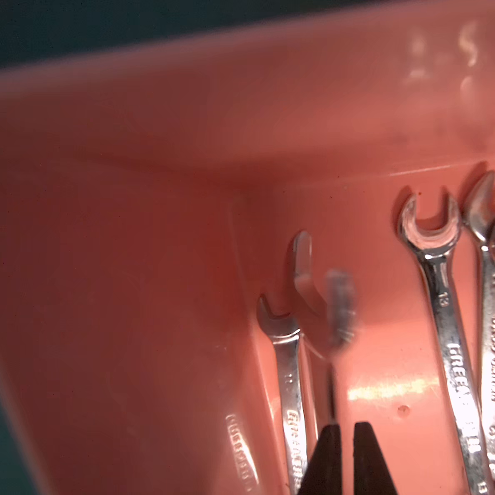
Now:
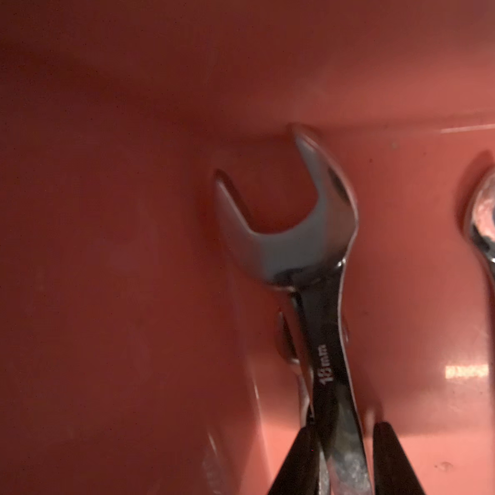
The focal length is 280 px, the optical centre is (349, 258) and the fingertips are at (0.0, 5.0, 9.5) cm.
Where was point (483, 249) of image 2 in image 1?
[412, 247]
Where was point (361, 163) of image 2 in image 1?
[325, 199]
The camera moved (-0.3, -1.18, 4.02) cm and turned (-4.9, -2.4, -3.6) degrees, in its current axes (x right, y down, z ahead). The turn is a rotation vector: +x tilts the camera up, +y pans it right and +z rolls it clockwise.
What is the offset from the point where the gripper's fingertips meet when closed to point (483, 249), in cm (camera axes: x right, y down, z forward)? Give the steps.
Same point in image 1: (412, 247)
Lens distortion: small
With the camera's turn undone = (412, 247) rotated by (4.9, 2.4, 3.6) degrees = (426, 227)
Disparity in x = 426 - 483 = -57 px
Pixels from centre = 426 - 349 = 77 px
Depth = (focal length × move right - pixels from centre × move ahead) / disparity = (280 × (-0.3) - 77 × 4.02) / (-57) = (-84 - 309.54) / (-57) = -393.54 / (-57) = 6.9 cm
Right of the camera = (x - centre x) × depth / focal length = (483 - 349) × 6.9 / 280 = 3.3 cm
Down from the camera = (y - centre y) × depth / focal length = (249 - 258) × 6.9 / 280 = -0.2 cm
Offset = (right, down, depth) - fingertips = (3.3, -0.2, 6.9) - (0.0, 5.0, 9.5) = (3.3, -5.2, -2.6) cm
Between the fingers? no
